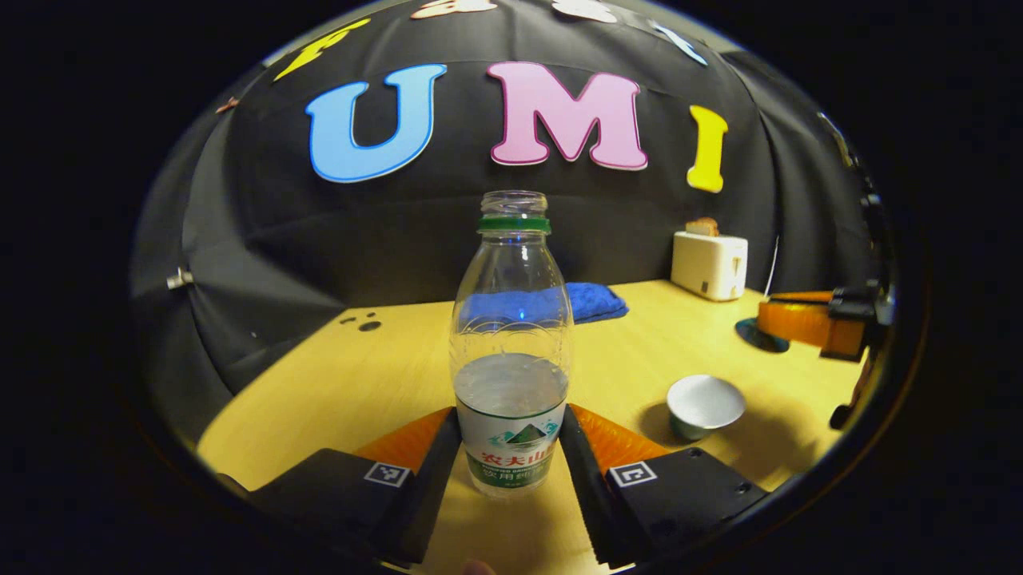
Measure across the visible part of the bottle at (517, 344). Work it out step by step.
True span ≈ 5.2 cm
Edge pixels: (449, 342), (570, 346)
Span in the image = √((570 − 449)² + (346 − 342)²) = 121 px
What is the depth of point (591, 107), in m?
0.388
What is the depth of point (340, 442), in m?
0.201
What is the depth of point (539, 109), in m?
0.385
